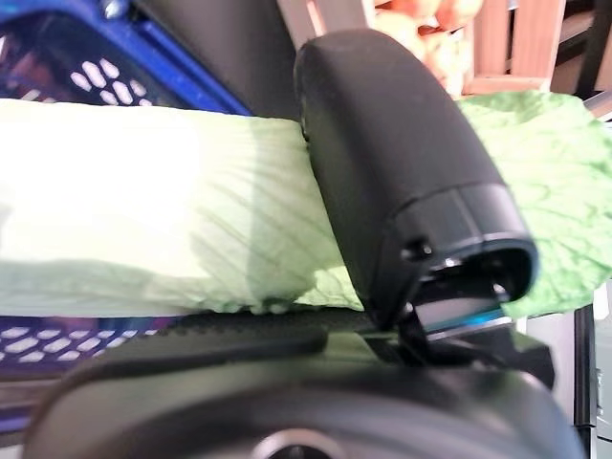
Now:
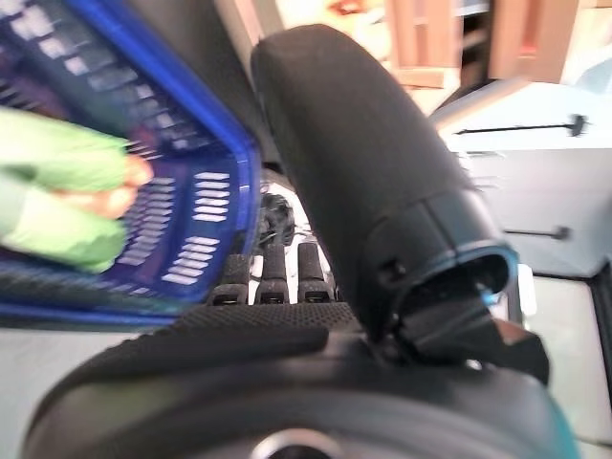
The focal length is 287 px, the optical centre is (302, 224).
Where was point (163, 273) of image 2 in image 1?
hidden
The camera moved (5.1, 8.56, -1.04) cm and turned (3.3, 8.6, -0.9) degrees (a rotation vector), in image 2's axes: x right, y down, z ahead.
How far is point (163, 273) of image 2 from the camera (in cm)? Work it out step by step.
Same point in image 1: hidden, so can't triangulate
Estimated depth: about 44.6 cm
